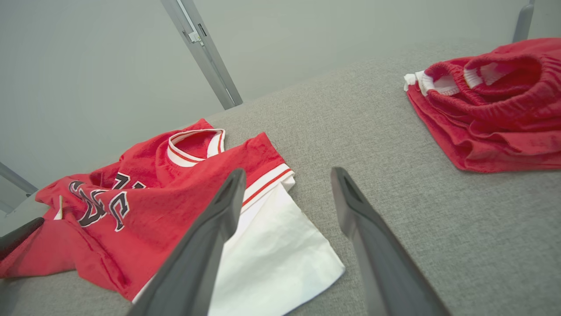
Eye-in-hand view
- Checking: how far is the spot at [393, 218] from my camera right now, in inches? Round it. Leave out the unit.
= 6
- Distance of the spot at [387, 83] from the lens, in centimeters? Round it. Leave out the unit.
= 28
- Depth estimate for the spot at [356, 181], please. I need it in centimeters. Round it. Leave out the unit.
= 18
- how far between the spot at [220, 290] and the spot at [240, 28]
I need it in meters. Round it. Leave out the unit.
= 0.66
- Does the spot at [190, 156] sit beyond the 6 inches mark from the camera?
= Yes.
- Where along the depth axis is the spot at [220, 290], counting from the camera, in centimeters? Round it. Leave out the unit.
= 15
